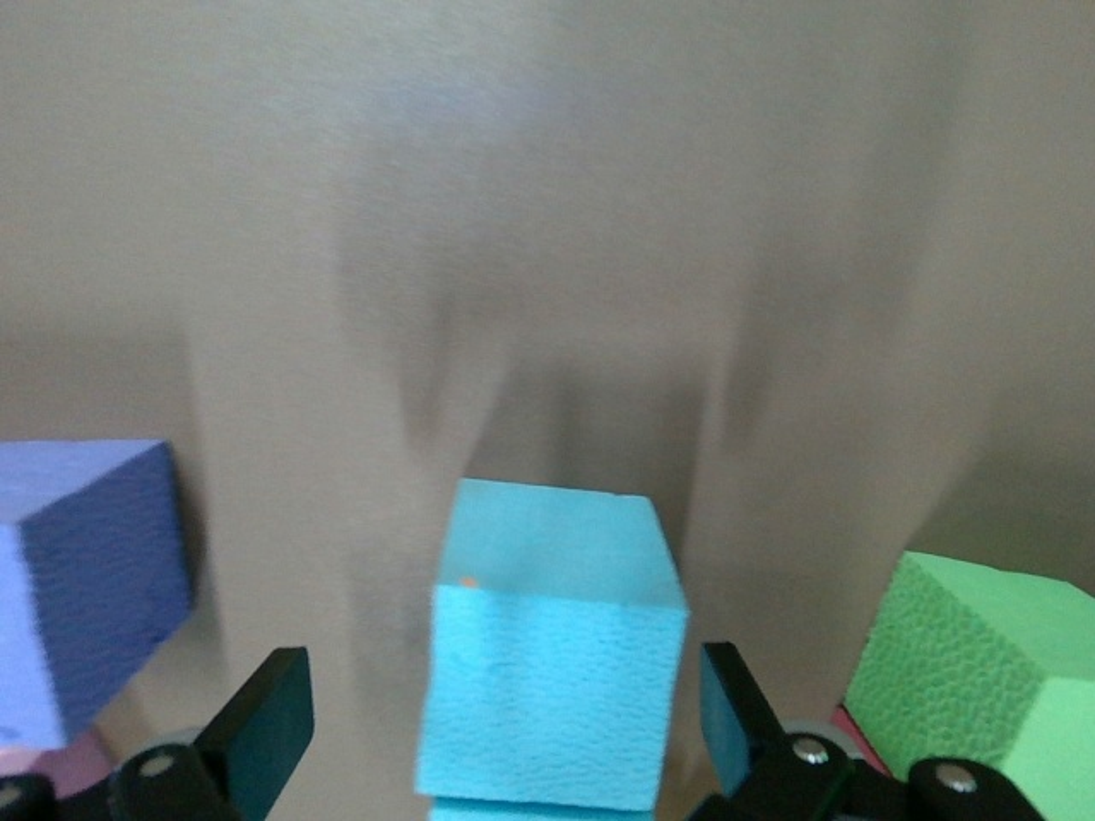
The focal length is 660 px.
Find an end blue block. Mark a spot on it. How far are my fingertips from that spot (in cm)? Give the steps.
Where the fingertips would meet: pixel (507, 654), depth ≈ 16.4 cm
End blue block: pixel (553, 618), depth ≈ 13.8 cm
Ahead = object depth - fingertip depth = 13.8 - 16.4 = -2.6 cm
Right of the fingertips ≈ 1.1 cm
Down from the fingertips ≈ -1.7 cm
Straight-line distance = sqrt(ahead^2 + right^2 + down^2) = sqrt((-2.6)^2 + 1.1^2 + (-1.7)^2) = 3.3 cm
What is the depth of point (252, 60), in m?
0.170
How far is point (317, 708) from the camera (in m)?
0.220
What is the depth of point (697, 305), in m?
0.189
